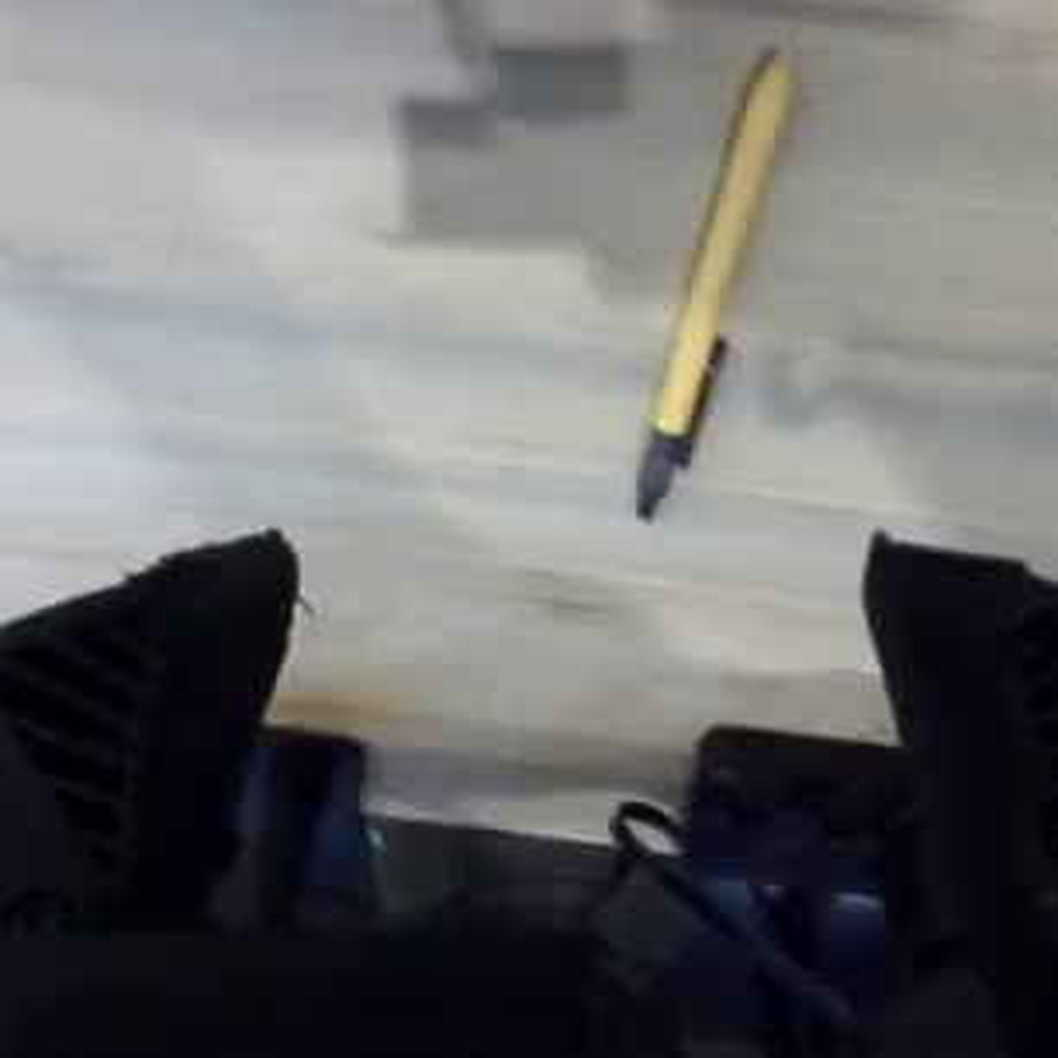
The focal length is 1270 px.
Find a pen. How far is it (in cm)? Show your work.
Location: (710, 274)
Edge pixels: (651, 518), (776, 51)
Span in pixels = sqrt((776 - 651)^2 + (518 - 51)^2) = 483 px
Physical span: about 14.9 cm
Distance from the camera = focal length * physical span / span in pixels = 1270 * 14.9 / 483 = 39.2 cm
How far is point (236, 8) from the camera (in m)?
0.332
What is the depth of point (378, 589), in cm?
43.6
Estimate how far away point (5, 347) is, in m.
0.390
